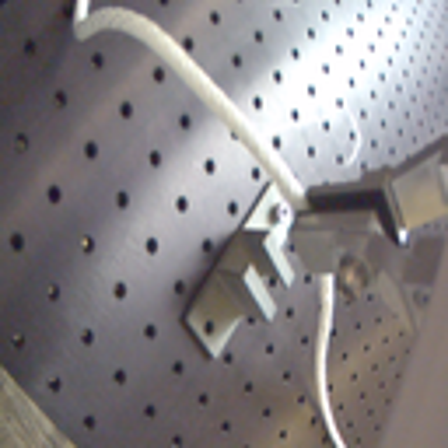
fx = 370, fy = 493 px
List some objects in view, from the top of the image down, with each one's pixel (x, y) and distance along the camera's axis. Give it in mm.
- white cable: [110, 19], 139 mm
- metal pegboard: [120, 190], 181 mm
- metal bracket: [236, 288], 206 mm

